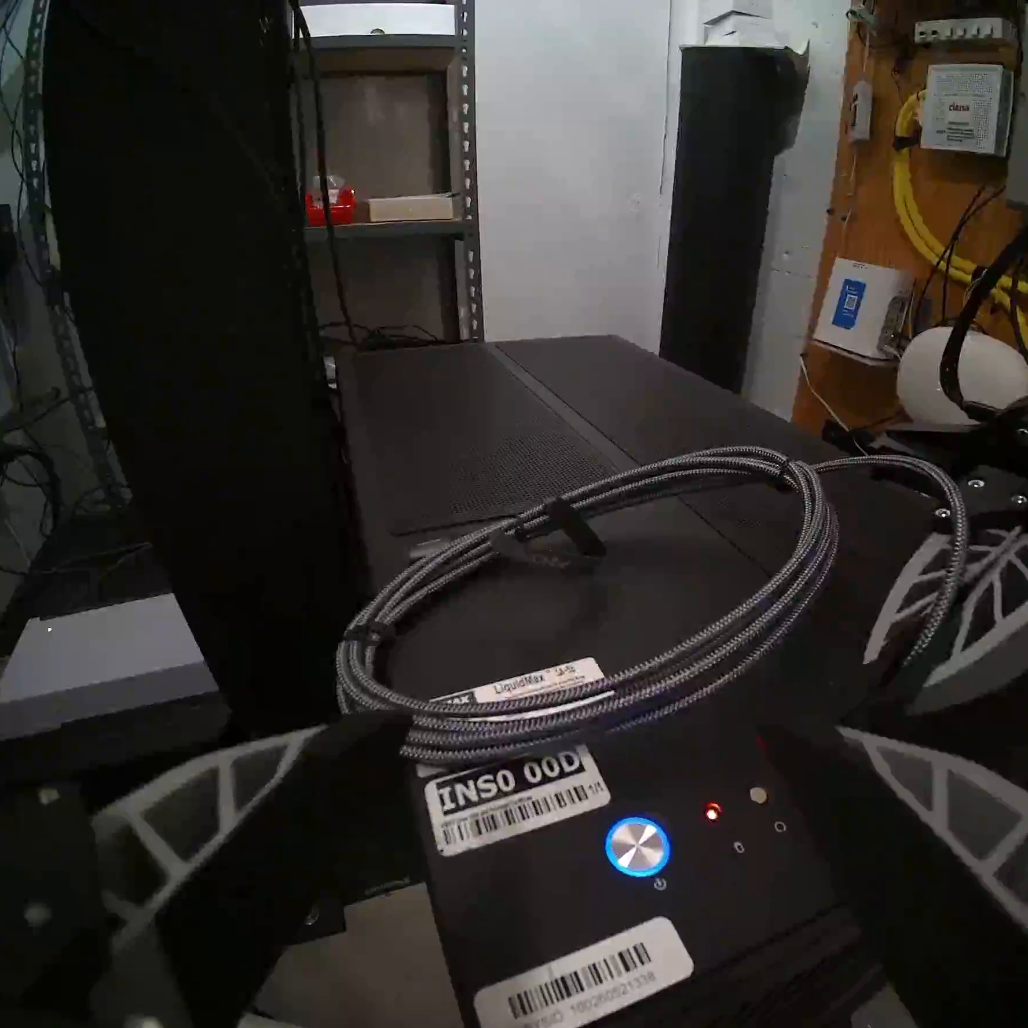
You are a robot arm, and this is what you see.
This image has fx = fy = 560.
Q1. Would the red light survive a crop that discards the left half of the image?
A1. Yes.

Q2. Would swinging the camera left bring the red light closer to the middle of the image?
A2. No.

